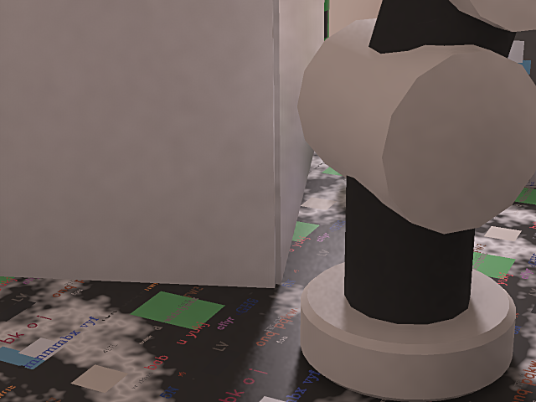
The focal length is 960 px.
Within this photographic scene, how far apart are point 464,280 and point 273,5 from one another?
7.97 inches

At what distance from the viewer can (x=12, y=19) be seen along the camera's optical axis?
60.6 cm

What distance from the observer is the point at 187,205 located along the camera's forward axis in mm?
636

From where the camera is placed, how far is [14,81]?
24.41 inches

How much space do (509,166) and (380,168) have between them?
0.07 metres

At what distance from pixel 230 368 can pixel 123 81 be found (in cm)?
19.5

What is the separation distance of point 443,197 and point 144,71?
222 millimetres

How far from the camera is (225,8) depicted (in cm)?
58.7

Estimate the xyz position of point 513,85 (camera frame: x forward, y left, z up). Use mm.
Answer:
(476, -121, 57)

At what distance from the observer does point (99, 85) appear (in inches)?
24.17

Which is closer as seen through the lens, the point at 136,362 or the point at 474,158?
the point at 474,158

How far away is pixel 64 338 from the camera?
0.59 meters

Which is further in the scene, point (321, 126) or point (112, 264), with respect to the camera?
point (112, 264)

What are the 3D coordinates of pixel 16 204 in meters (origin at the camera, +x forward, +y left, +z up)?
(0.651, 0.170, -0.003)

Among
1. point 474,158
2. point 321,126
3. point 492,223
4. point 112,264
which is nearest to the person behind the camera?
point 474,158

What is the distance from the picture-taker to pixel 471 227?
49.5cm

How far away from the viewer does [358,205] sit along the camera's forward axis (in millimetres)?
520

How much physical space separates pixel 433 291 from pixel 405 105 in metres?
0.12

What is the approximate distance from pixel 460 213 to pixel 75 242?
28.3 centimetres

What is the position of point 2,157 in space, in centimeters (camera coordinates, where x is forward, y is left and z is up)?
(64.0, 17.7, 2.9)

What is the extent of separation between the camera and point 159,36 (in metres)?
0.60

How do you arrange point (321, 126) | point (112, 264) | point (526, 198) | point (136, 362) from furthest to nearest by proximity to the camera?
point (526, 198), point (112, 264), point (136, 362), point (321, 126)

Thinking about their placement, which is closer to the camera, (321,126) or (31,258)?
(321,126)
